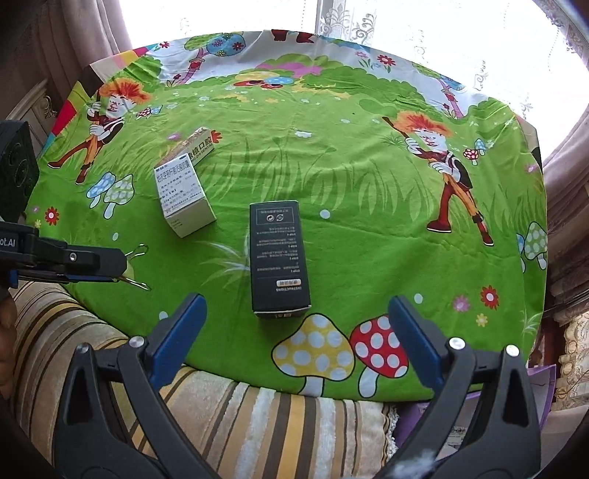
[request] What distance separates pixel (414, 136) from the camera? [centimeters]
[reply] I'd estimate 30.1cm.
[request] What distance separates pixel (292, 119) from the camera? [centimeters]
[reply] I'd estimate 29.5cm.
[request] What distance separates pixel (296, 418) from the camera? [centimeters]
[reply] I'd estimate 11.1cm.
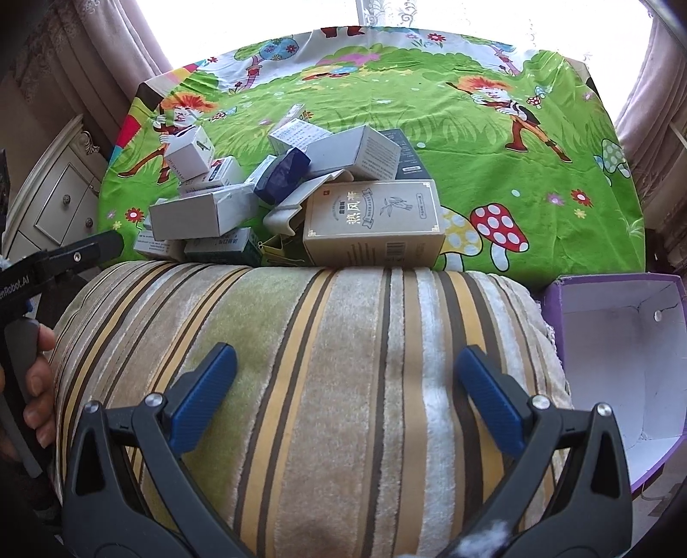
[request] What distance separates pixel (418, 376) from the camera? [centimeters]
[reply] I'd estimate 9.8cm.
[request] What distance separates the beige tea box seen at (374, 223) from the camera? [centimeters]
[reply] I'd estimate 17.3cm.
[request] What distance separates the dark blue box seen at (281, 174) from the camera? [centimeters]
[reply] I'd estimate 20.8cm.
